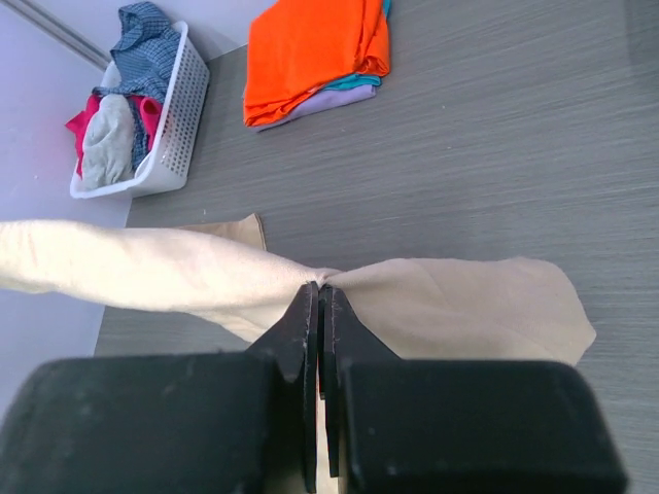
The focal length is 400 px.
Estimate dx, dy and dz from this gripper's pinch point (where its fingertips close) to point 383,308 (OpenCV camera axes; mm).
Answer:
(24, 7, 14)

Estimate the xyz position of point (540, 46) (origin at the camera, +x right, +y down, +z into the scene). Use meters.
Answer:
(0.256, -0.245, 0.490)

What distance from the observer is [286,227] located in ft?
2.015

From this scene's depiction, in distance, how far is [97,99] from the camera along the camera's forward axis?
2.469ft

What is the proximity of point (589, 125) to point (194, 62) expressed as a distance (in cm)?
68.4

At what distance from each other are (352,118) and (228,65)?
369 mm

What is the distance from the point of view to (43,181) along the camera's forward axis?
77.7cm

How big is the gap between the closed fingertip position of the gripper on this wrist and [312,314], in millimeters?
42

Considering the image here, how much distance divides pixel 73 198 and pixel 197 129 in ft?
0.967

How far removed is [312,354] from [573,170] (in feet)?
1.468

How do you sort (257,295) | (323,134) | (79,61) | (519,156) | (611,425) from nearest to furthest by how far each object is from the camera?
(257,295) < (611,425) < (519,156) < (323,134) < (79,61)

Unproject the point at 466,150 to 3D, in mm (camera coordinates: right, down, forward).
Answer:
(169, -119, 499)

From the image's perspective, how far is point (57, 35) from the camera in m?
0.805

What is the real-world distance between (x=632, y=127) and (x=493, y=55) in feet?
0.631

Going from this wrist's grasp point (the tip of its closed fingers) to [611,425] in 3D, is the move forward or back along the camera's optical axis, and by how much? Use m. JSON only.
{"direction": "forward", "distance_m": 0.204}

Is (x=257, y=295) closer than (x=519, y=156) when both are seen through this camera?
Yes

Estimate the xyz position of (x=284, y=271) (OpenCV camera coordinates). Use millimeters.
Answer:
(-18, 9, 153)

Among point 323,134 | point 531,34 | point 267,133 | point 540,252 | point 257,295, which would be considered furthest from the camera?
point 267,133

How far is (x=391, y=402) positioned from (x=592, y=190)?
472 mm

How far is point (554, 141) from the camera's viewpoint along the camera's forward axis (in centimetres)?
44.9

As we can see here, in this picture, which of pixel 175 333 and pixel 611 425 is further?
pixel 175 333

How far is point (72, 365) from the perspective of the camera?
0.034 m

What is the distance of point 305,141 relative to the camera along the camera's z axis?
0.646 m

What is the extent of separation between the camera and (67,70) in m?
0.826

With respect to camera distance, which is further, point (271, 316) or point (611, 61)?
point (611, 61)

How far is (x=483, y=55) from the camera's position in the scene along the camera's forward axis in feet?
1.726

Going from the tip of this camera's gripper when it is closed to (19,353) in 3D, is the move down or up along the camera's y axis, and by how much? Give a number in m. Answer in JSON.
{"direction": "down", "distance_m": 0.177}
